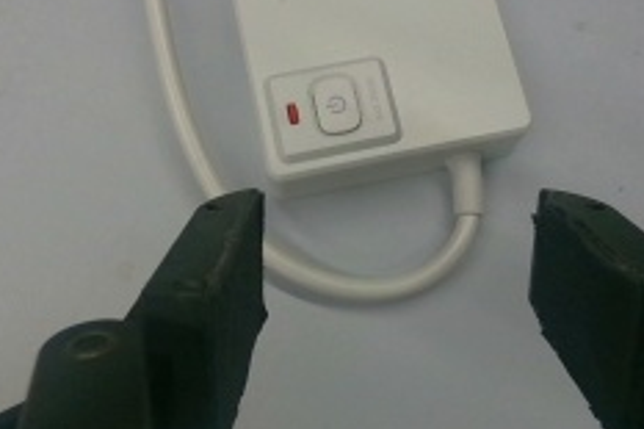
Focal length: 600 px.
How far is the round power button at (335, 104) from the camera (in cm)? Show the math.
Real span ≈ 1.9 cm
Edges: (330, 75), (342, 135)
Span in the image = sqrt((342 - 330)^2 + (135 - 75)^2) = 61 px
Distance from the camera = focal length * real span / span in the image = 600 * 1.9 / 61 = 18.7 cm
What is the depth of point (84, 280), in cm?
19.5
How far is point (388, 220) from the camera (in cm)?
20.2
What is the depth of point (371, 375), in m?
0.191
